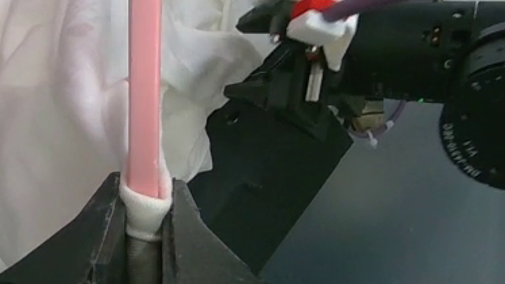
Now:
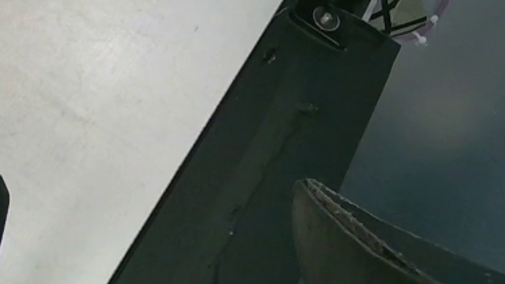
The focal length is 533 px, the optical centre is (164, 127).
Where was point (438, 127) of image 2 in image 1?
[361, 232]
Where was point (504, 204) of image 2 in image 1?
out of view
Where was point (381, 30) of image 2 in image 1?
[341, 120]
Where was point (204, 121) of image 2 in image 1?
hidden
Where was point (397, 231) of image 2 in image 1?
on the gripper
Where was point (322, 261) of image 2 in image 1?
on the gripper
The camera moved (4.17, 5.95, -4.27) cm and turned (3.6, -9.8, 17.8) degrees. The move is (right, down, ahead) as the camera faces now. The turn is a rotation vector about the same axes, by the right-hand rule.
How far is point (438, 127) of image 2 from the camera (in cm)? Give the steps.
Match in image 1: (361, 232)
Lens distortion: small
Corrected for the turn = (361, 232) rotated by (-3.6, 9.8, -17.8) degrees = (506, 190)
Parallax in x = 506 - 438 = 68 px
Pixels from centre = 506 - 164 = 342 px
Depth = (focal length * move right - pixels from centre * move ahead) / parallax = (533 * 4.17 - 342 * (-4.27)) / 68 = (2222.61 - (-1460.34)) / 68 = 3682.95 / 68 = 54.2 cm
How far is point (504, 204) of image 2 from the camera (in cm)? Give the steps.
Match in image 1: out of view, so can't triangulate
Estimated depth ~ 53.0 cm
